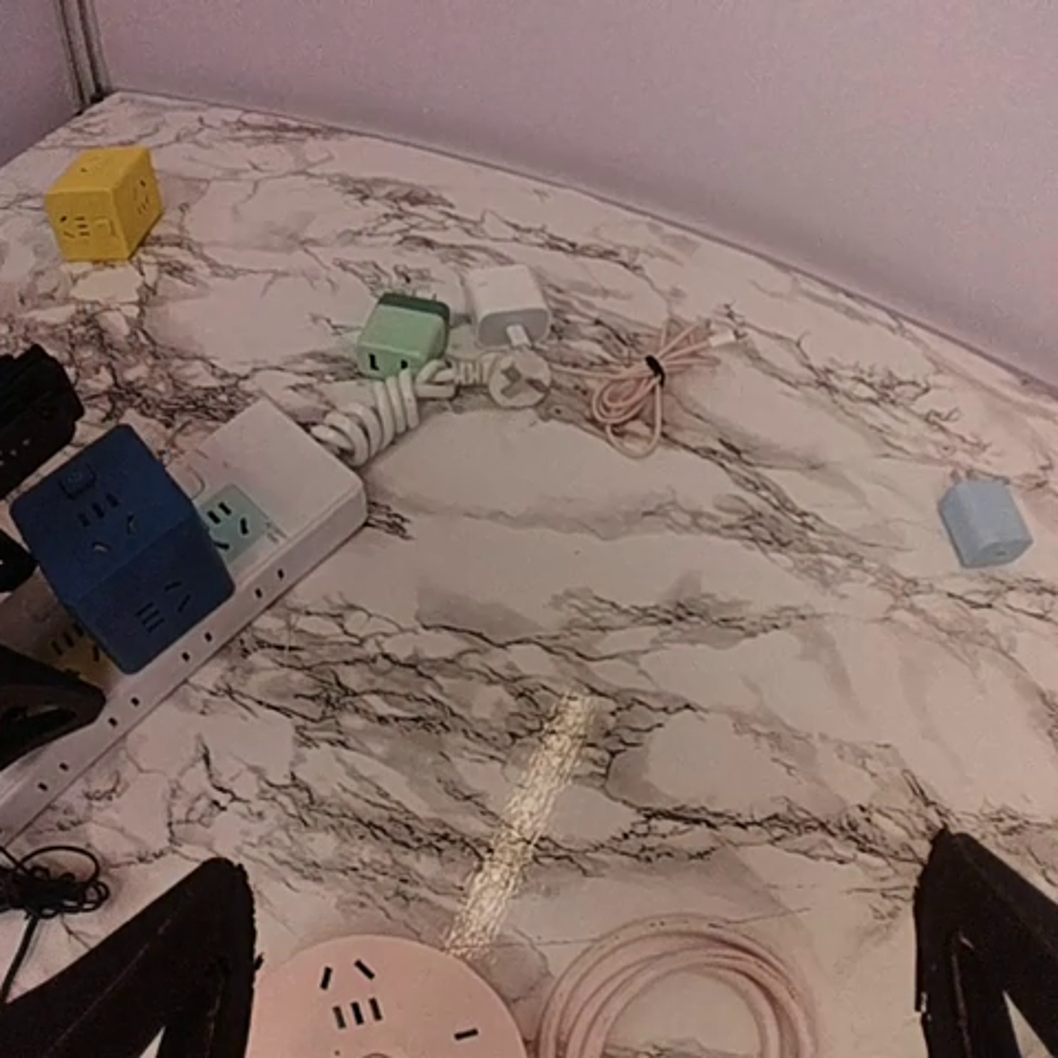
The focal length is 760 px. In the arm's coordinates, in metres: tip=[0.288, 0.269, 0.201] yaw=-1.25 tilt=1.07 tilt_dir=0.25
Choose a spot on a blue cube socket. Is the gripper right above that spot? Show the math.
Blue cube socket: at (117, 541)
Going straight down, the gripper lands at: (508, 962)
Error right in the picture ~ -0.144 m
Error up in the picture ~ 0.116 m
Picture right, in the arm's axes = (cos(yaw), sin(yaw)) = (cos(-1.25), sin(-1.25)) = (0.315, -0.949)
Picture up, in the arm's axes = (-sin(yaw), cos(yaw)) = (0.949, 0.315)
Move = error right * picture right + error up * picture up = -0.144 * (0.315, -0.949) + 0.116 * (0.949, 0.315) = (0.065, 0.173) m
Goal = tip + move = (0.288, 0.269) + (0.065, 0.173) = (0.353, 0.442) m
Distance to move = sqrt(0.065**2 + 0.173**2) = 0.185 m
Lined up (within 0.02 m)? 0.185 >= 0.02, so no
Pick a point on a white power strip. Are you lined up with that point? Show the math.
White power strip: at (281, 501)
Going straight down, the gripper lands at: (508, 962)
Error right in the picture ~ -0.107 m
Error up in the picture ~ 0.179 m
Picture right, in the arm's axes = (cos(yaw), sin(yaw)) = (cos(-1.25), sin(-1.25)) = (0.315, -0.949)
Picture up, in the arm's axes = (-sin(yaw), cos(yaw)) = (0.949, 0.315)
Move = error right * picture right + error up * picture up = -0.107 * (0.315, -0.949) + 0.179 * (0.949, 0.315) = (0.136, 0.158) m
Goal = tip + move = (0.288, 0.269) + (0.136, 0.158) = (0.424, 0.427) m
Distance to move = sqrt(0.136**2 + 0.158**2) = 0.208 m
Lined up (within 0.02 m)? 0.208 >= 0.02, so no
